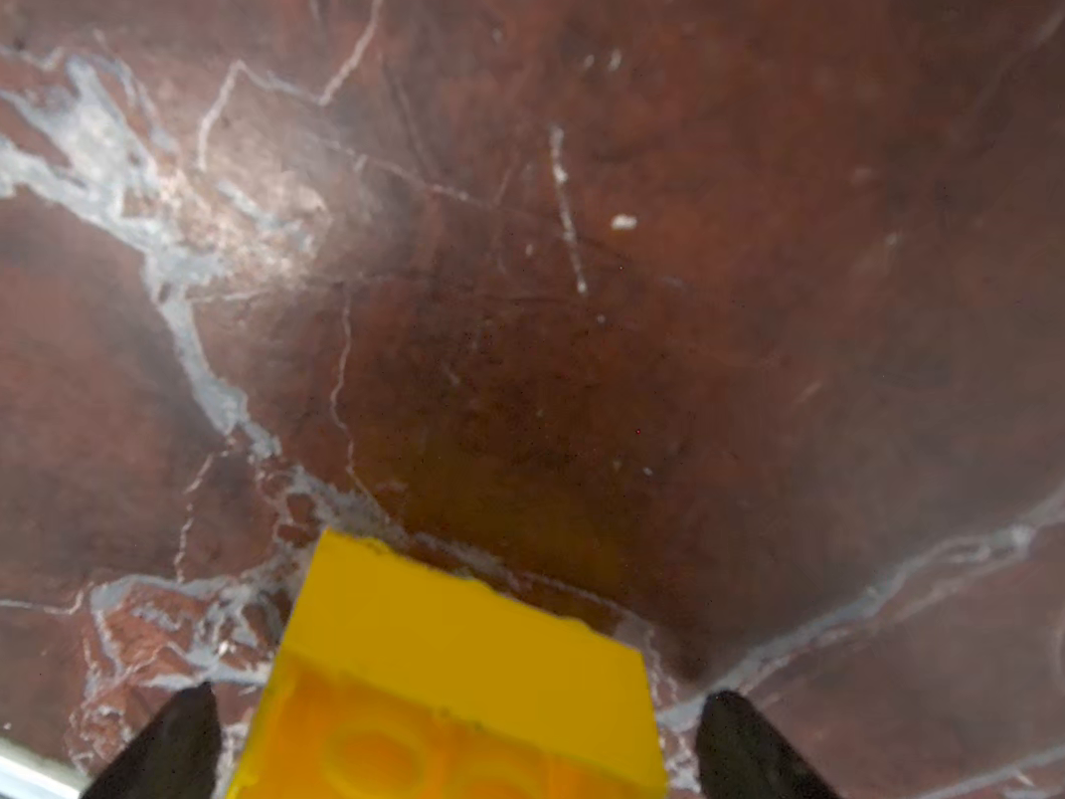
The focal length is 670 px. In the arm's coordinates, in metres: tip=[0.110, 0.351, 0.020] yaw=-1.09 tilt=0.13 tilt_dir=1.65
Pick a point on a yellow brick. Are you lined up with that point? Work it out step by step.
Yellow brick: pixel (449, 727)
Going straight down, the gripper lands at: (442, 719)
Gap right in the image ≈ 0.002 m
Gap up in the image ≈ 0.012 m
Image right, in the arm's axes = (cos(yaw), sin(yaw)) = (cos(-1.09), sin(-1.09)) = (0.462, -0.887)
Image up, in the arm's axes = (-sin(yaw), cos(yaw)) = (0.887, 0.462)
Move = gap right × image right + gap up × image up = 0.002 × (0.462, -0.887) + 0.012 × (0.887, 0.462) = (0.012, 0.004) m
Goal = tip + move = (0.110, 0.351) + (0.012, 0.004) = (0.122, 0.355) m
Distance to move = √(0.012² + 0.004²) = 0.013 m
Lined up (within 0.02 m)? 0.013 < 0.02, so yes
